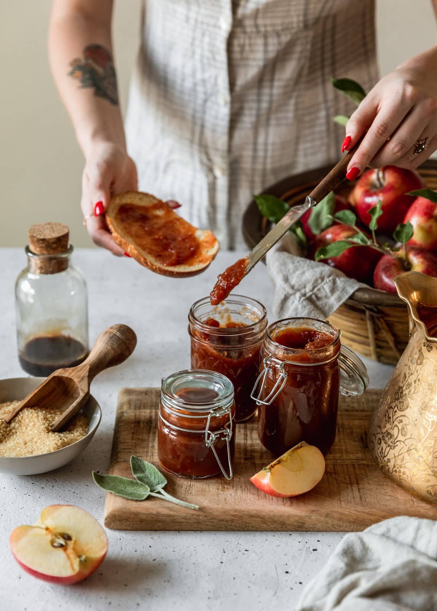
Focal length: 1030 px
Depth of the glass bottle from the viewer in mm? Just the number. Answer: 941
Depth to the sage sprig, please. (Unit: mm) Just the number. Answer: 775
Estimate the real-world distance between the slice of toast at (158,235) and point (185,120). (Unit: mm) Just the number. Answer: 268
Depth estimate for the slice of toast, please. (Unit: mm) Just the number. Answer: 998
Could you estimate how far the butter knife at (279,231) is from the camera in mm? Just the number. Answer: 836
How far away does the wooden scoop sit from the point where this was shot in mm? Just the number. Answer: 845
I want to know how far point (67,512) is from the camera. (Unit: mm) Just the number. Answer: 731
Report the point-to-point distance between the wooden scoop at (79,376) and the glass bottle at (51,303). (Unit: mm) Just the number. Answer: 119
